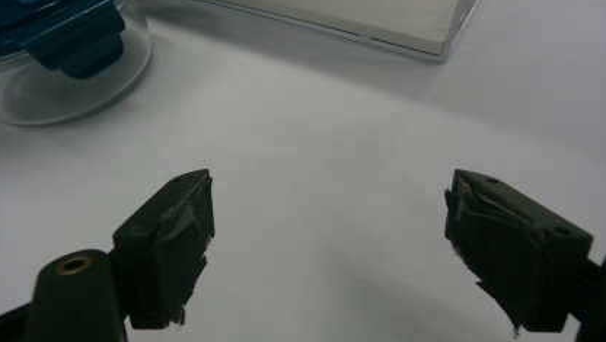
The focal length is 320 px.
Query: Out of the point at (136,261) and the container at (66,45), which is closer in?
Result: point at (136,261)
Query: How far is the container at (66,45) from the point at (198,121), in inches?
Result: 3.6
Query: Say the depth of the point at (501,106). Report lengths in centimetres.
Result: 19.5
